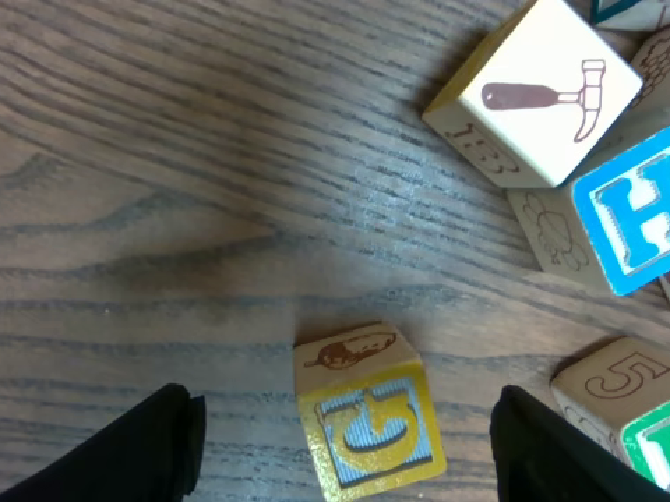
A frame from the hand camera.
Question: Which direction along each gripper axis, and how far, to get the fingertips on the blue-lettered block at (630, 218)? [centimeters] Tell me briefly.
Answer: Approximately 6.8 centimetres right, 3.4 centimetres up and 2.4 centimetres forward.

